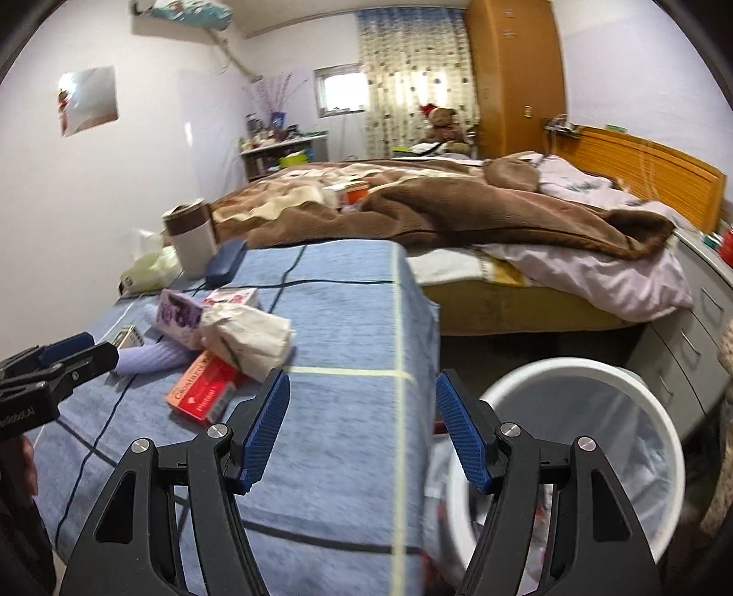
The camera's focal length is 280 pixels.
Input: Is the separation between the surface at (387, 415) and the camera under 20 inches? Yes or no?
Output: yes
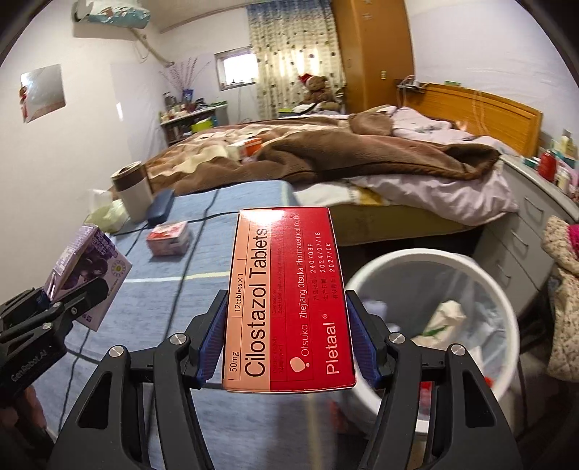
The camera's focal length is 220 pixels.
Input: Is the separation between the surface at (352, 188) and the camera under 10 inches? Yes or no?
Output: no
